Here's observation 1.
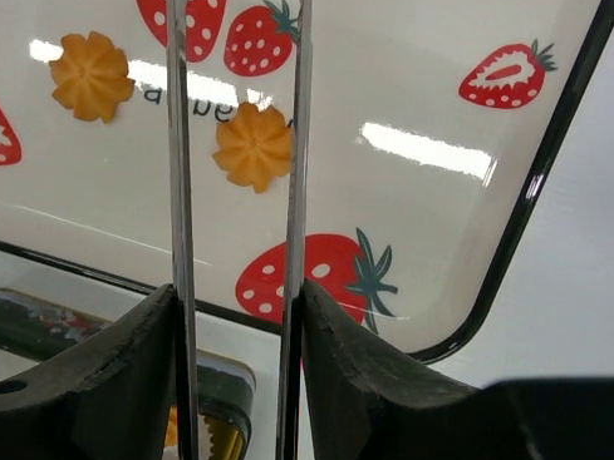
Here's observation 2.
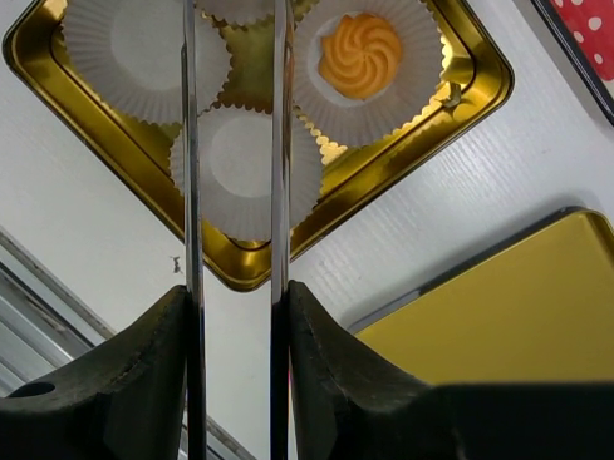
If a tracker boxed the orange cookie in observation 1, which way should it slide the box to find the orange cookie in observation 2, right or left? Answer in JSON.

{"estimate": "right"}

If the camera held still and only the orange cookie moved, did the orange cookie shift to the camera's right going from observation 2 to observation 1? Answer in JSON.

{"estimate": "no"}

